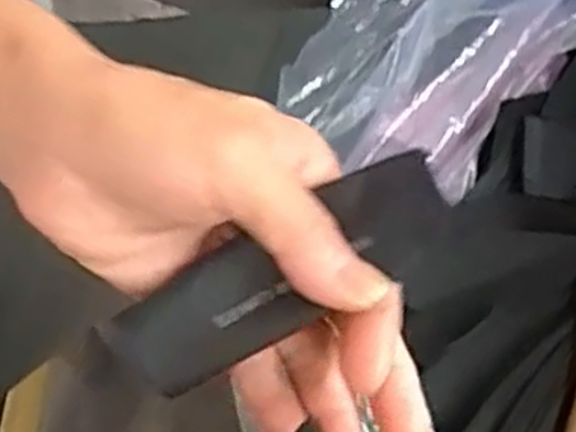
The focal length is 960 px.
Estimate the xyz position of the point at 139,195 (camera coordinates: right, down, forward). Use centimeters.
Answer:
(-4.3, -0.6, 27.6)

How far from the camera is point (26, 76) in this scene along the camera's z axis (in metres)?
0.287

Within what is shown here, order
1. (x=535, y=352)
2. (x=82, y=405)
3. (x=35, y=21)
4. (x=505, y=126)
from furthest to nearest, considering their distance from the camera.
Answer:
(x=82, y=405) → (x=505, y=126) → (x=535, y=352) → (x=35, y=21)

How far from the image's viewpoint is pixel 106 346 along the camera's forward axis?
39.81 inches

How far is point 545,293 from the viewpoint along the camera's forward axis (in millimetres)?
517

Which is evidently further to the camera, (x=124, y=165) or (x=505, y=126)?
(x=505, y=126)

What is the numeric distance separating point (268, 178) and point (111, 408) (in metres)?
0.788

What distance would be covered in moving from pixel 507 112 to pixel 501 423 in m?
0.187

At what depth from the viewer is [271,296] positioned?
289mm

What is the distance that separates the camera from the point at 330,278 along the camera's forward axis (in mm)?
272

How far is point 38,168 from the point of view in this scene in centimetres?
28.6

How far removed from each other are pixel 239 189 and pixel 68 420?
0.802 m

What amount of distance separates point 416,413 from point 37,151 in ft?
0.456

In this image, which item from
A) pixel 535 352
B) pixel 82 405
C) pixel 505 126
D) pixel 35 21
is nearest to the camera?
pixel 35 21

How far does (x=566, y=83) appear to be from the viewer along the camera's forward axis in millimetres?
586

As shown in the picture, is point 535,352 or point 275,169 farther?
point 535,352

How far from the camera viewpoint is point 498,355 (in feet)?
1.644

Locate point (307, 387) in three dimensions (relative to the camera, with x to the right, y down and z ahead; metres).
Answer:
(0.006, 0.053, 0.301)

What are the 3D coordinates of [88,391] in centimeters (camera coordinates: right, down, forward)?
(-21.0, 18.5, 101.5)

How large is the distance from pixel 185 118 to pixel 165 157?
1.3cm

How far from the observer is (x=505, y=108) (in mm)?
567

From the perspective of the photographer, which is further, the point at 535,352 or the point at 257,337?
the point at 535,352
